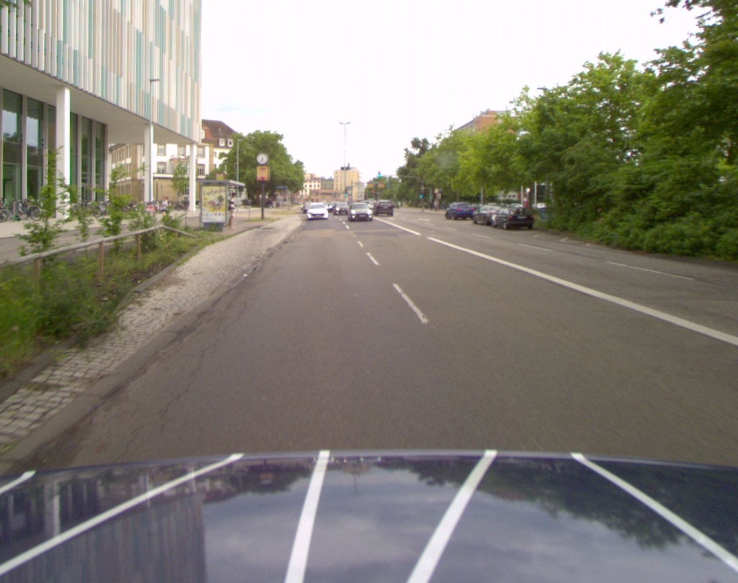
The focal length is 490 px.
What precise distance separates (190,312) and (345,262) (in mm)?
6615

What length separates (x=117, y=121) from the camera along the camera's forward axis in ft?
129

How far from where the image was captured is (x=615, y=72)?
110 ft

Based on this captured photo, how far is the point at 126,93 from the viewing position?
3330 cm

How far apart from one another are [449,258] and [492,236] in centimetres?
1160

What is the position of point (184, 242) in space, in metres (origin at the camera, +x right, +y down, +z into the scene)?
(-6.53, -1.71, 16.74)

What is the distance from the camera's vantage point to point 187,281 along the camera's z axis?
10.2m

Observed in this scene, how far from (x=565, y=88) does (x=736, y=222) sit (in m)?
23.3

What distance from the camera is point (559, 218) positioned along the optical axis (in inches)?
1046

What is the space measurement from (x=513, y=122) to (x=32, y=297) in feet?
166

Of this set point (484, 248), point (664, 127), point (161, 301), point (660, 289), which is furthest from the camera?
point (664, 127)

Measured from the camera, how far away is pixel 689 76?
79.0ft

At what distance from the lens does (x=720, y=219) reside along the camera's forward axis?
1527cm

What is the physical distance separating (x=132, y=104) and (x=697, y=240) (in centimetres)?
3610

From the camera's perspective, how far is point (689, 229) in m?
15.4

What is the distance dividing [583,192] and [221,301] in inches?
806

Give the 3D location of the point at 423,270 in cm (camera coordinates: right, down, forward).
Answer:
(124, -56, 1200)

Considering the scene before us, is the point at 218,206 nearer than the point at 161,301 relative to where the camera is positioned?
No

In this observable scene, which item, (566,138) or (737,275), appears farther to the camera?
(566,138)

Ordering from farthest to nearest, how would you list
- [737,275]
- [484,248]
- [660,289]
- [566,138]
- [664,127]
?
[566,138] → [664,127] → [484,248] → [737,275] → [660,289]

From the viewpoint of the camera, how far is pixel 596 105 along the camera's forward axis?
3358 cm

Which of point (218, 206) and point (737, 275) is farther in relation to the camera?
point (218, 206)

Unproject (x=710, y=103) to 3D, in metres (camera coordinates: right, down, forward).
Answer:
(12.89, -7.22, 18.98)
